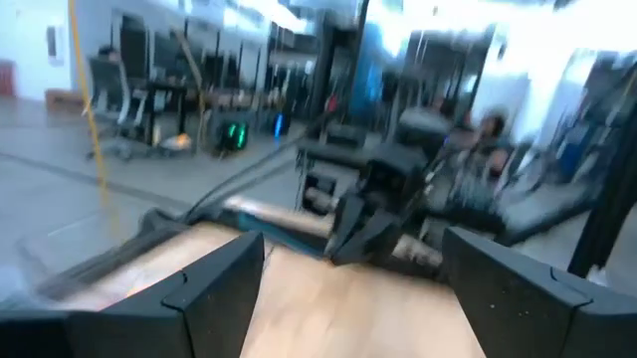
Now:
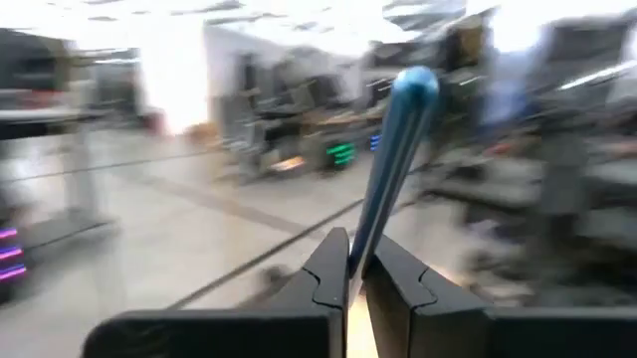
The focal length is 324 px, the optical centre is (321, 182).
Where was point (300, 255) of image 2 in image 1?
hidden
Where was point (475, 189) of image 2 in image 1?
[346, 157]
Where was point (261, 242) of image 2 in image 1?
hidden
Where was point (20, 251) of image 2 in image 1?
out of view
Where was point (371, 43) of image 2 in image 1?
[270, 26]
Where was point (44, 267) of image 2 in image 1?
out of view
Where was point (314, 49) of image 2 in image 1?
[212, 24]
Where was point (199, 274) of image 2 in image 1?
[61, 256]
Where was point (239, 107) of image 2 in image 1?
[114, 73]
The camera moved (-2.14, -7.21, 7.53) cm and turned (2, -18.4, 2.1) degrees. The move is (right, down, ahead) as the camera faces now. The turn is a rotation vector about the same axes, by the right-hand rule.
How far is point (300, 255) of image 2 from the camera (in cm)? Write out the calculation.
Same point in image 1: hidden, so can't triangulate
Depth ≈ 247.8 cm
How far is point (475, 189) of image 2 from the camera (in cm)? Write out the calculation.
Same point in image 1: (346, 157)
Lens distortion: small
Without the rotation = (346, 157) rotated by (-2, 18.4, -2.1) degrees = (456, 164)
Parallax in y = 164 − 189 = -25 px
Pixels from centre = 164 − 182 = -18 px
Depth = (focal length × move down − pixels from centre × move ahead) ÷ parallax = (324 × (-7.21) − (-18) × 7.53) ÷ (-25) = (-2336.04 − (-135.54)) ÷ (-25) = -2200.5 ÷ (-25) = 88.0 cm
